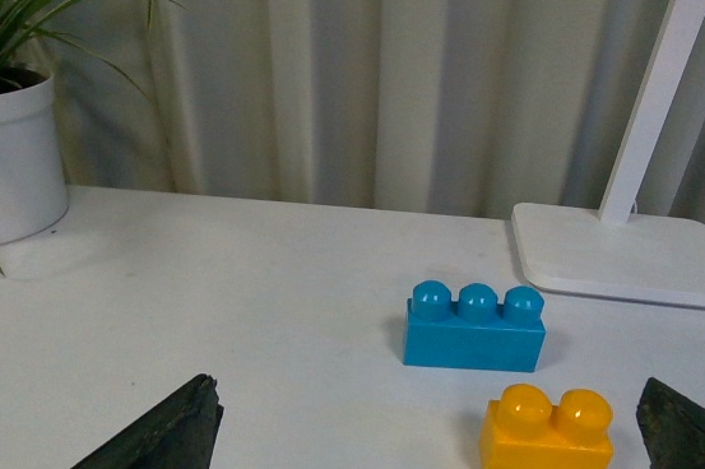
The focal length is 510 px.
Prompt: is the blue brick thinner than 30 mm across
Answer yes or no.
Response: no

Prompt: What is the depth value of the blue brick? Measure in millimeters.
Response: 350 mm

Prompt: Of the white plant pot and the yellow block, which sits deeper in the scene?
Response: the white plant pot

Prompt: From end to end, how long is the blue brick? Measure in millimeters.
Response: 97 mm

